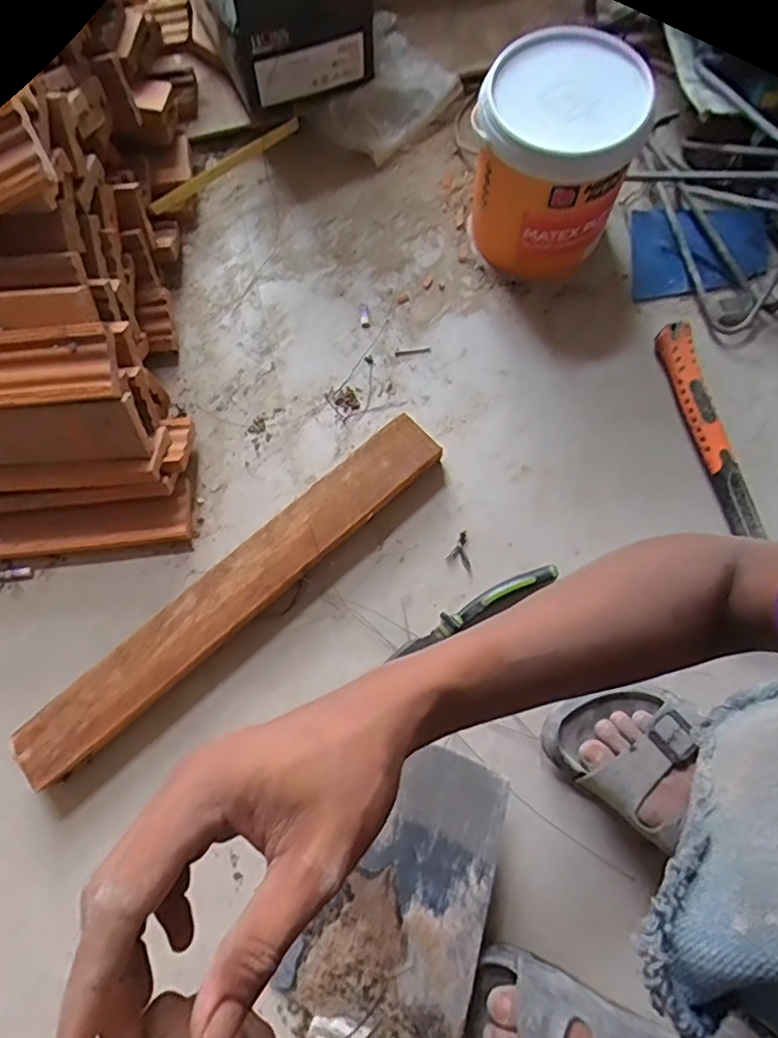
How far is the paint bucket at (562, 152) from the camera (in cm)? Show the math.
Edge pixels: (605, 31), (493, 267)
Actual span ≈ 26.4 cm
Span in pixels = √((605 - 493)² + (267 - 31)²) = 261 px
Focal length ≈ 610 px
Distance = focal length · actual span / span in pixels = 610 · 26.4 / 261 = 61.7 cm
